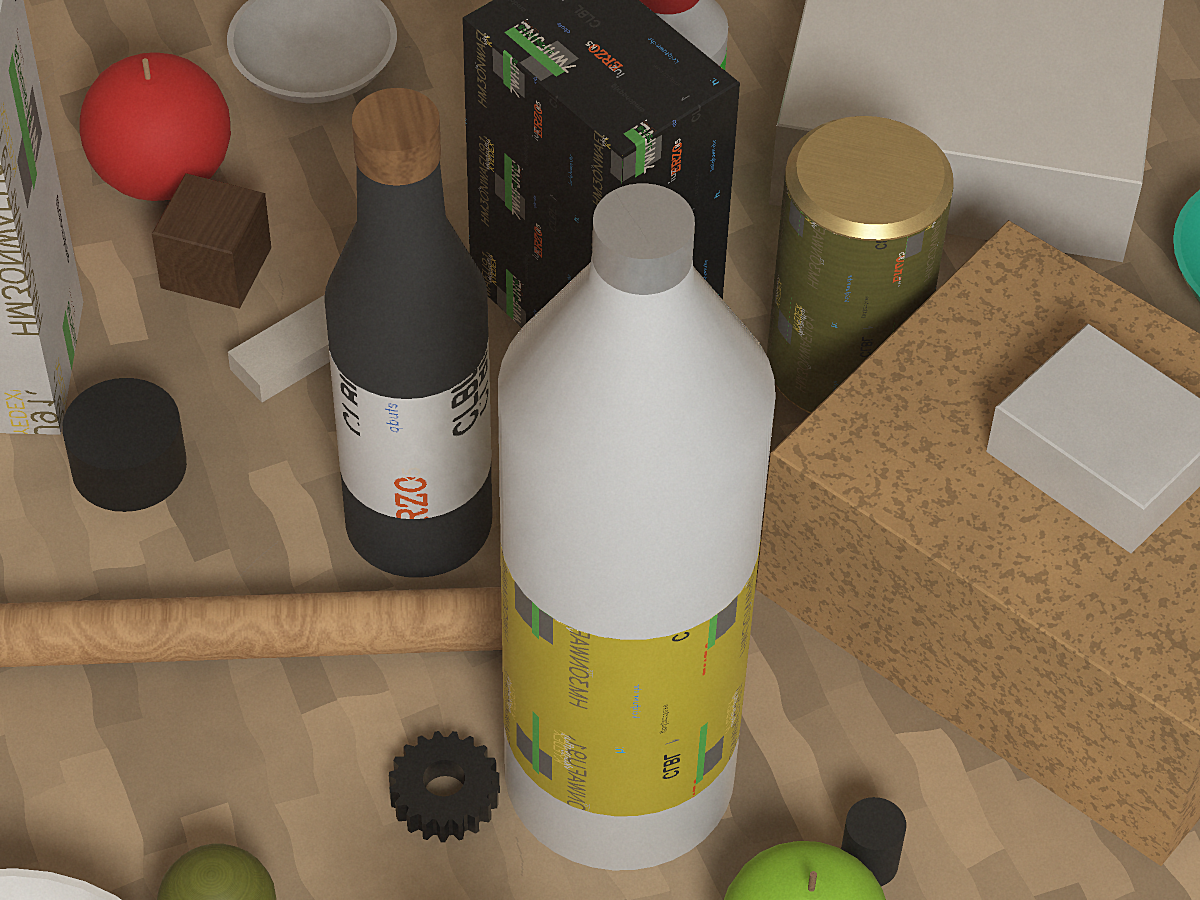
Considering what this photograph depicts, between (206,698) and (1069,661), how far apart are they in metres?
0.332

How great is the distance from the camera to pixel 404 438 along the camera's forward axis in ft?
3.452

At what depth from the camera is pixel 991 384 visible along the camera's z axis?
3.517 feet

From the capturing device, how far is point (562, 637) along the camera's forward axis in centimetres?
93.3

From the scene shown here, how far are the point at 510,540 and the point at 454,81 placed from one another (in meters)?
0.424

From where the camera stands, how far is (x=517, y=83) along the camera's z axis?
3.571 feet

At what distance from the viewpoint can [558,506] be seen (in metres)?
0.876

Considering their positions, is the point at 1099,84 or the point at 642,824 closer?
the point at 642,824

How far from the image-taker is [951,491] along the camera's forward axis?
1.041m

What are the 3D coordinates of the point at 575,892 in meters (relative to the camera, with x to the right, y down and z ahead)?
(-0.009, 0.164, 1.040)

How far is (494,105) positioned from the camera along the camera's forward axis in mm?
1114

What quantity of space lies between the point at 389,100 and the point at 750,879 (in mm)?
300

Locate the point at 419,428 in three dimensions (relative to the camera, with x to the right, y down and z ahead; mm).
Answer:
(-67, -8, 1048)

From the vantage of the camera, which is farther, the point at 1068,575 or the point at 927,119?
the point at 927,119

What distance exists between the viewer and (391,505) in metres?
1.087

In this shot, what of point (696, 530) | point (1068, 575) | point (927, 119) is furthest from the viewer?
point (927, 119)

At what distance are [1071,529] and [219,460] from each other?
0.355 m
